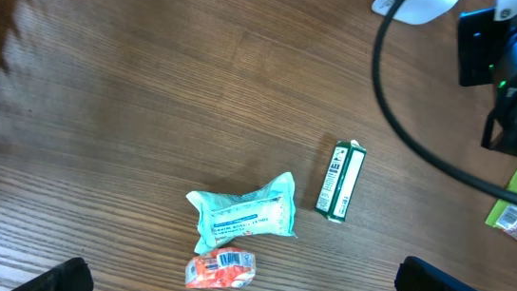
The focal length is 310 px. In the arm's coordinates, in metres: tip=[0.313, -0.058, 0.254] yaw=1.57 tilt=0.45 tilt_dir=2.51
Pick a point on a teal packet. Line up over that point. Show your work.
Teal packet: pixel (257, 212)
Where the gripper would land: (181, 172)
Offset right in the picture ≈ 0.077 m
Offset up in the picture ≈ -0.040 m
Picture right, in the arm's axes = (cos(yaw), sin(yaw)) = (cos(1.57), sin(1.57)) = (0.001, 1.000)
Picture up, in the arm's axes = (-sin(yaw), cos(yaw)) = (-1.000, 0.001)
Move = offset right × picture right + offset up × picture up = 0.077 × (0.001, 1.000) + (-0.040) × (-1.000, 0.001) = (0.040, 0.077) m
New position = tip + move = (0.313, -0.058) + (0.040, 0.077) = (0.353, 0.019) m
Length of the move = √(0.040² + 0.077²) = 0.087 m
Lined up before moving (within 0.02 m)? 0.087 ≥ 0.02, so no
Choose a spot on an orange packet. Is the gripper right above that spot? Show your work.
Orange packet: pixel (220, 269)
Where the gripper would land: (181, 172)
Offset right in the picture ≈ 0.037 m
Offset up in the picture ≈ -0.099 m
Picture right, in the arm's axes = (cos(yaw), sin(yaw)) = (cos(1.57), sin(1.57)) = (0.001, 1.000)
Picture up, in the arm's axes = (-sin(yaw), cos(yaw)) = (-1.000, 0.001)
Move = offset right × picture right + offset up × picture up = 0.037 × (0.001, 1.000) + (-0.099) × (-1.000, 0.001) = (0.099, 0.037) m
New position = tip + move = (0.313, -0.058) + (0.099, 0.037) = (0.412, -0.021) m
Length of the move = √(0.099² + 0.037²) = 0.106 m
Lined up (within 0.02 m)? 0.106 ≥ 0.02, so no
